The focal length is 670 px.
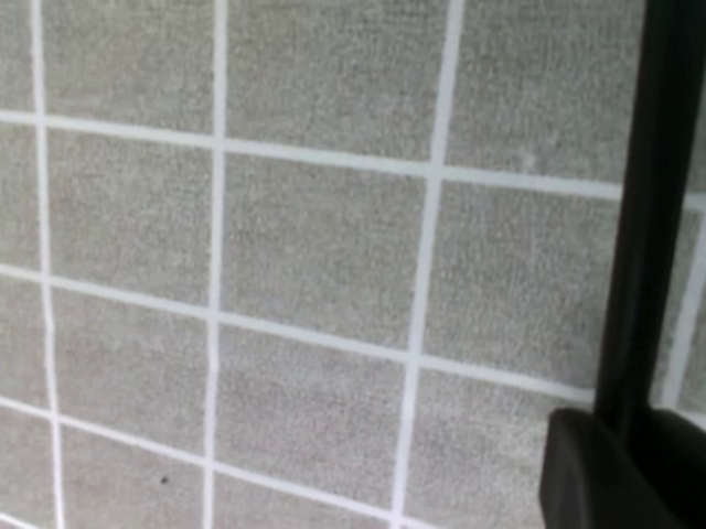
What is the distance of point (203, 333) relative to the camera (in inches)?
6.01

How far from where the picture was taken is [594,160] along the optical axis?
11.6cm

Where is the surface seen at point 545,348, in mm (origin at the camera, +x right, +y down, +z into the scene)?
(38, 12, 127)

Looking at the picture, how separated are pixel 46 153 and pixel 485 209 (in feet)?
0.332

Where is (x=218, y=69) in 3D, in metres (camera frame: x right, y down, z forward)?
(-0.025, -0.043, 0.137)

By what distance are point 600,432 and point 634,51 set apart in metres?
0.063

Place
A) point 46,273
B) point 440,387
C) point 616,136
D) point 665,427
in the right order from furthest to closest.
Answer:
1. point 46,273
2. point 440,387
3. point 616,136
4. point 665,427

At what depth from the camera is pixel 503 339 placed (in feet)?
0.423

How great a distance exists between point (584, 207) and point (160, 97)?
0.088 m

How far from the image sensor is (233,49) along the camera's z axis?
135 mm

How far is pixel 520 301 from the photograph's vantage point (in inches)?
4.96

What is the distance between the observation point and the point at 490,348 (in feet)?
0.427

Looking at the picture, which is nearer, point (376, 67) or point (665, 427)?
point (665, 427)

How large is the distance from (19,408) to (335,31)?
0.127 m

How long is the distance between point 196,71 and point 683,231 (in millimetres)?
97

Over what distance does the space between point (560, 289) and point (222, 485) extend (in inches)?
3.59

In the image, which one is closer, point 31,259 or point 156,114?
point 156,114

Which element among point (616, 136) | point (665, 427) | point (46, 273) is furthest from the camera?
point (46, 273)

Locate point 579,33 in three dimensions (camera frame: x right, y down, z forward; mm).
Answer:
(40, -42, 113)

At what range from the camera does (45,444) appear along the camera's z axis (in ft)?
0.584

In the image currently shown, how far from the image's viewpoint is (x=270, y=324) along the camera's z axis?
14.6cm

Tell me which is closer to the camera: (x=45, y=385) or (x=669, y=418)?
(x=669, y=418)

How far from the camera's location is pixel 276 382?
14.9 centimetres
